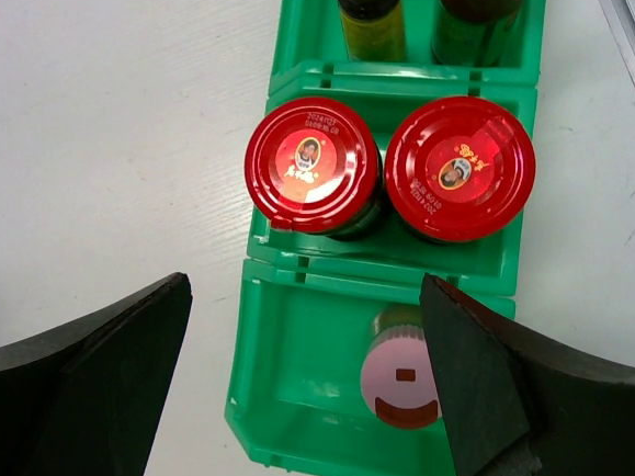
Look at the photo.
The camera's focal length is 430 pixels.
As for pixel column 344, row 252 and pixel column 15, row 333, the farther away is pixel column 15, row 333.
Along the viewing axis, pixel column 501, row 144 lies beyond pixel column 496, row 393 by 0.103 m.
From the lens, pixel column 203, row 148 is about 0.368 m away.
